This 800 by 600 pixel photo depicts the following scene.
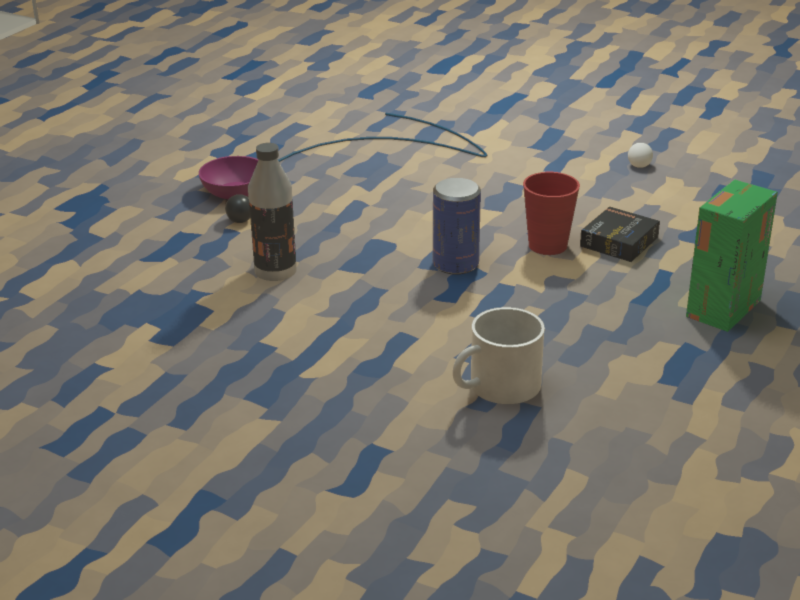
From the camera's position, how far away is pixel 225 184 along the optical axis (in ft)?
6.807

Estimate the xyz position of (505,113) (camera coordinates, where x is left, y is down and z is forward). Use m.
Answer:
(-0.186, -0.328, 2.309)

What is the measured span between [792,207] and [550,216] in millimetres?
419

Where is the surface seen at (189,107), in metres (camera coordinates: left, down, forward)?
(0.376, -0.344, 2.345)

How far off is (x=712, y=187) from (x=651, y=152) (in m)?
0.115

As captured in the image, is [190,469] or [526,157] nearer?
[190,469]

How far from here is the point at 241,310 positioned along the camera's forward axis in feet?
5.786

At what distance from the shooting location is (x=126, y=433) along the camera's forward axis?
1.536 m

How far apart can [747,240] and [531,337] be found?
30.5cm

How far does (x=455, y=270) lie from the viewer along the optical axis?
1.830 metres

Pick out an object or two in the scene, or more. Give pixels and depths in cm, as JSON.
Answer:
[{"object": "mug", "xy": [504, 363], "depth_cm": 154.7}]

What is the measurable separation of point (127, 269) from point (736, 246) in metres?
0.837

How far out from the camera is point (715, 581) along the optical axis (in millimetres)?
1319

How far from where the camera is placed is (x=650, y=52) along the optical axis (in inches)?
100.37

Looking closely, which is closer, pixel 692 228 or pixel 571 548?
pixel 571 548

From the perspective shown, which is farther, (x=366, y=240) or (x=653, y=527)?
(x=366, y=240)

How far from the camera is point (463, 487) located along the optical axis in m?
1.447

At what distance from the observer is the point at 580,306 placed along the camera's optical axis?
1.763m
